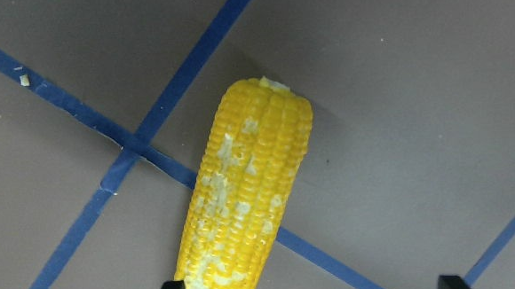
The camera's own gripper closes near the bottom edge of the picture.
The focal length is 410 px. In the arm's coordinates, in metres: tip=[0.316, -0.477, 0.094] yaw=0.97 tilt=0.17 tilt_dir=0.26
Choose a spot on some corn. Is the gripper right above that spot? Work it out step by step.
Corn: pixel (257, 144)
Going straight down, the gripper lands at: (286, 225)
Error right in the picture: about -0.014 m
Error up in the picture: about 0.046 m
Picture right, in the arm's axes = (cos(yaw), sin(yaw)) = (cos(0.97), sin(0.97)) = (0.565, 0.825)
Picture up, in the arm's axes = (-sin(yaw), cos(yaw)) = (-0.825, 0.565)
Move = error right * picture right + error up * picture up = -0.014 * (0.565, 0.825) + 0.046 * (-0.825, 0.565) = (-0.046, 0.014) m
Goal = tip + move = (0.316, -0.477) + (-0.046, 0.014) = (0.270, -0.463) m
Distance to move = sqrt((-0.046)^2 + 0.014^2) = 0.048 m
Lined up (within 0.02 m)? 0.048 >= 0.02, so no
